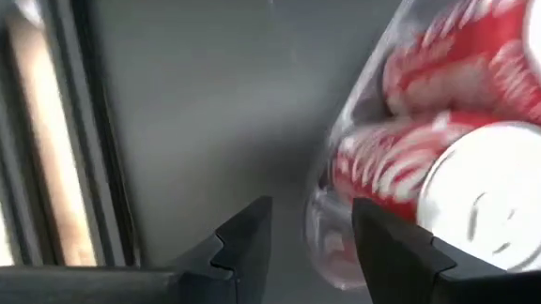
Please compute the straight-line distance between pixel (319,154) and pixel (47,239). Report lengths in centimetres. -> Roughly 20.9 centimetres.
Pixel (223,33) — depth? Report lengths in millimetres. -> Roughly 225 millimetres.
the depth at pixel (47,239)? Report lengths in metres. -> Roughly 0.225 metres.
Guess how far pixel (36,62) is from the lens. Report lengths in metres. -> Roughly 0.223 metres.
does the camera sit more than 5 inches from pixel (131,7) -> Yes.
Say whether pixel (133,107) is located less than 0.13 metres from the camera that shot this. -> No.
